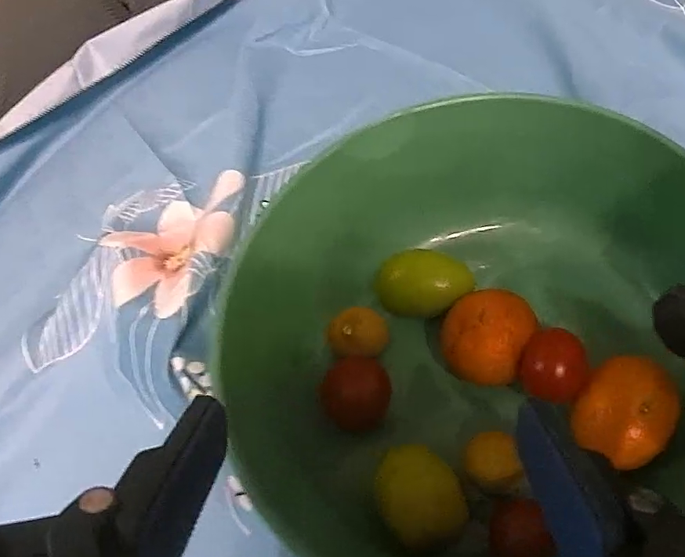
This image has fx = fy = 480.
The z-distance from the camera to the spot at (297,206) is 19.7 cm.
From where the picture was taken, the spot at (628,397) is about 14.8 cm away.
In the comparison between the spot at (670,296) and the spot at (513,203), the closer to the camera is the spot at (670,296).
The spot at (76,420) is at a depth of 24.9 cm.
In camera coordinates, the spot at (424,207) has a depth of 22.7 cm.
